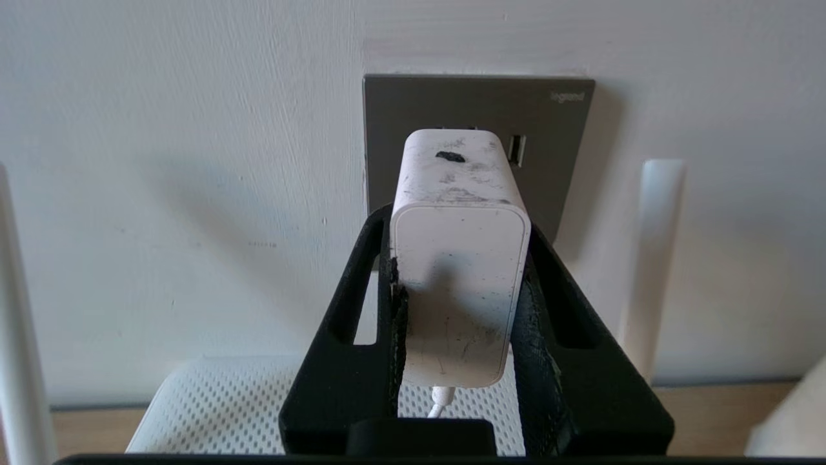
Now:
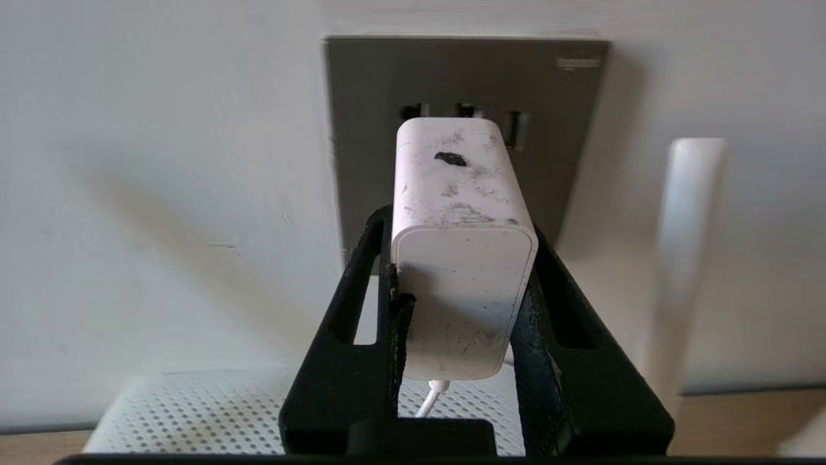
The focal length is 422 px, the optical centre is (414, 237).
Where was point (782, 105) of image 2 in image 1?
[741, 131]
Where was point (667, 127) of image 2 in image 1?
[645, 149]
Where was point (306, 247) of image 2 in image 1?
[337, 246]
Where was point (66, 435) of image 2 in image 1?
[118, 410]
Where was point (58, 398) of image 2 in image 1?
[113, 377]
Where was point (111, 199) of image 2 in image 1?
[176, 204]
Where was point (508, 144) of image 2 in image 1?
[510, 158]
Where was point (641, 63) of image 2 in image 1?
[622, 96]
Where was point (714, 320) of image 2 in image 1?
[692, 316]
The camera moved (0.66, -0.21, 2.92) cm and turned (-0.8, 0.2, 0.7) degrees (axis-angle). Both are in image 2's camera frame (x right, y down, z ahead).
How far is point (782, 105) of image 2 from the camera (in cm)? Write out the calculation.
Match in image 1: (741, 131)
Lens distortion: small
With the camera's turn undone = (741, 131) rotated by (0.8, -0.2, -0.7) degrees = (738, 121)
Parallax in x = 738 − 782 = -44 px
Pixels from centre = 738 − 414 = 324 px
Depth = (focal length × move right − pixels from centre × move ahead) / parallax = (422 × 0.66 − 324 × 2.92) / (-44) = (278.52 − 946.08) / (-44) = -667.56 / (-44) = 15.2 cm
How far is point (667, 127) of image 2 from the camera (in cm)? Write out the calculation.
Match in image 1: (645, 149)
Lens distortion: small
With the camera's turn undone = (645, 149) rotated by (0.8, -0.2, -0.7) degrees = (643, 140)
Parallax in x = 643 − 667 = -24 px
Pixels from centre = 643 − 414 = 229 px
Depth = (focal length × move right − pixels from centre × move ahead) / parallax = (422 × 0.66 − 229 × 2.92) / (-24) = (278.52 − 668.68) / (-24) = -390.16 / (-24) = 16.3 cm
